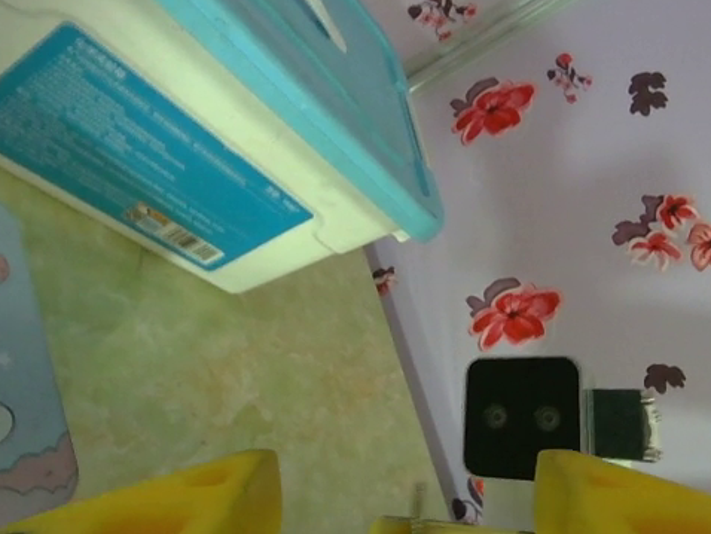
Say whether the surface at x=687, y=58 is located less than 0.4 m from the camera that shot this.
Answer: No
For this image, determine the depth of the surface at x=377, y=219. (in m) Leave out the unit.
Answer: 0.397
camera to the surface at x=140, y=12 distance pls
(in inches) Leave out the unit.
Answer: 10.4
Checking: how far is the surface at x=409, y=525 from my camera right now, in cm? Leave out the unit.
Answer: 11.1
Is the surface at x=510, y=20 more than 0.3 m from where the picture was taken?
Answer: Yes
